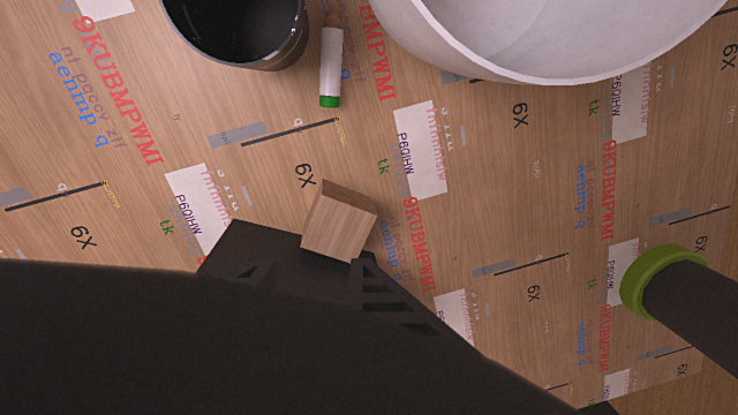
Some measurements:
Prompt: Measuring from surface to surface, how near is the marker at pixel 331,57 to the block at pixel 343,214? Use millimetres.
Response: 61

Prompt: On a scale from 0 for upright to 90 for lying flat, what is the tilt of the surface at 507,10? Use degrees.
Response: 90

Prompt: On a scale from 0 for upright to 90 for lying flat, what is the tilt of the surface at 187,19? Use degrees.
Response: 0

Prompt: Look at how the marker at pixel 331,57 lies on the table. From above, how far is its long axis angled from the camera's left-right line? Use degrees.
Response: 85

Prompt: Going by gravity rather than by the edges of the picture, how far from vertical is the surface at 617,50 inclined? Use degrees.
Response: 3

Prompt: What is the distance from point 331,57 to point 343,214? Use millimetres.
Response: 117

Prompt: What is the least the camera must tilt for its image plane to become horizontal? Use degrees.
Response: 22

